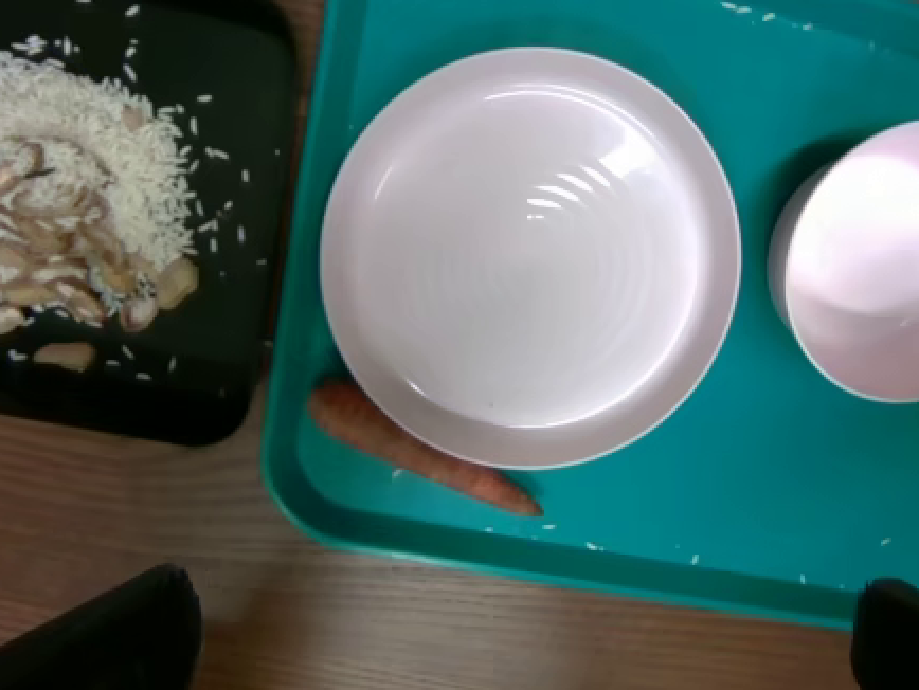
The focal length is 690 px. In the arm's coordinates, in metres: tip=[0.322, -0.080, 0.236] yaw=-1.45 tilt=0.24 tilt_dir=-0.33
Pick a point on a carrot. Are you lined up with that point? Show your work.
Carrot: pixel (346, 413)
Spot straight below the gripper: (474, 315)
Error right in the picture ≈ -0.059 m
Error up in the picture ≈ -0.042 m
Picture right, in the arm's axes = (cos(yaw), sin(yaw)) = (cos(-1.45), sin(-1.45)) = (0.121, -0.993)
Picture up, in the arm's axes = (-sin(yaw), cos(yaw)) = (0.993, 0.121)
Move = error right × picture right + error up × picture up = -0.059 × (0.121, -0.993) + (-0.042) × (0.993, 0.121) = (-0.049, 0.054) m
New position = tip + move = (0.322, -0.080) + (-0.049, 0.054) = (0.273, -0.026) m
Length of the move = √((-0.049)² + 0.054²) = 0.073 m
Lined up (within 0.02 m)? 0.073 ≥ 0.02, so no
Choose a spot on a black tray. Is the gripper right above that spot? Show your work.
Black tray: pixel (210, 30)
Spot straight below the gripper: (474, 315)
Error right in the picture ≈ -0.109 m
Error up in the picture ≈ 0.122 m
Picture right, in the arm's axes = (cos(yaw), sin(yaw)) = (cos(-1.45), sin(-1.45)) = (0.121, -0.993)
Picture up, in the arm's axes = (-sin(yaw), cos(yaw)) = (0.993, 0.121)
Move = error right × picture right + error up × picture up = -0.109 × (0.121, -0.993) + 0.122 × (0.993, 0.121) = (0.108, 0.123) m
New position = tip + move = (0.322, -0.080) + (0.108, 0.123) = (0.430, 0.043) m
Length of the move = √(0.108² + 0.123²) = 0.164 m
Lined up (within 0.02 m)? 0.164 ≥ 0.02, so no
